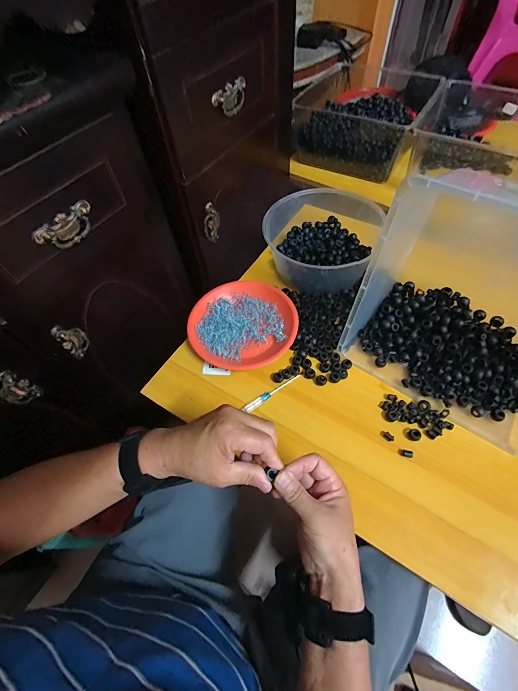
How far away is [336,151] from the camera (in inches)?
30.80

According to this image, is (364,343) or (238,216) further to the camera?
(238,216)

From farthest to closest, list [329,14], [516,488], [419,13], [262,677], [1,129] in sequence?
[419,13]
[329,14]
[516,488]
[262,677]
[1,129]

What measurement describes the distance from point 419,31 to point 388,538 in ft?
7.816

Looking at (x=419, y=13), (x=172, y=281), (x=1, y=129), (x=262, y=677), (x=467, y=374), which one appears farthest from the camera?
(x=419, y=13)

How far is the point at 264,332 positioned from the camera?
572 millimetres

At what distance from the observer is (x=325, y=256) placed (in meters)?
0.625

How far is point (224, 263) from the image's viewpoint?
0.751m

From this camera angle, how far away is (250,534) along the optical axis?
0.835 m

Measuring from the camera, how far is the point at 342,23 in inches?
43.14

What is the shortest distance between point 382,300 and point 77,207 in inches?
19.33

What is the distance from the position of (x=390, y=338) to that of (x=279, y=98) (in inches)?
21.02

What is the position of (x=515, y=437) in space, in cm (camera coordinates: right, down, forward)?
(36.5, 13.1, 44.9)

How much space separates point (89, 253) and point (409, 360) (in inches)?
21.29

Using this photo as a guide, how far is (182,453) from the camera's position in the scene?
32.7 centimetres

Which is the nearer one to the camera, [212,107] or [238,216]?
[212,107]

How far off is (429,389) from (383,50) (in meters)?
1.393

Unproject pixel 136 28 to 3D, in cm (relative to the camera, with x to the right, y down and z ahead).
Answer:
(-14.7, -38.0, 37.9)

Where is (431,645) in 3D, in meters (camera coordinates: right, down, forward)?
(0.385, 0.670, 0.703)

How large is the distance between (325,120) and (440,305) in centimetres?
59.0

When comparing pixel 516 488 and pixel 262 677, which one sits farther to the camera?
pixel 516 488

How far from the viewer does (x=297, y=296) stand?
0.614 m

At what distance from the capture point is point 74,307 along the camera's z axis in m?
0.532
